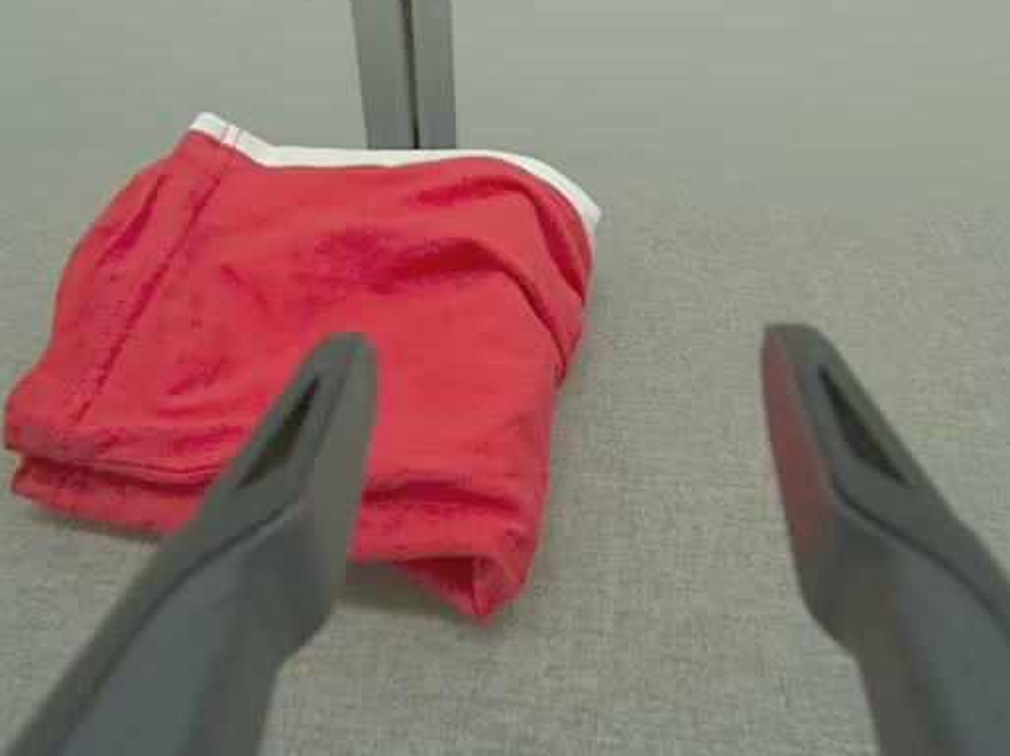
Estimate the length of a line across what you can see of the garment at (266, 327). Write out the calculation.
Physical size ≈ 14.2 cm
Endpoints: (64, 276), (553, 400)
Size in the image = sqrt((553 - 64)^2 + (400 - 276)^2) = 504 px
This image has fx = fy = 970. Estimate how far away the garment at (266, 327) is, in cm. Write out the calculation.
Distance = focal length * physical size / size in the image = 970 * 14.2 / 504 = 27.3 cm
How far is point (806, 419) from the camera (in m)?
0.092
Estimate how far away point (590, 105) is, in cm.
76.3
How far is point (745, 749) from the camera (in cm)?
21.1
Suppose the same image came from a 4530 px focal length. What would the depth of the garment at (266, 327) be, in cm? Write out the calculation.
Distance = focal length * physical size / size in the image = 4530 * 14.2 / 504 = 127.6 cm
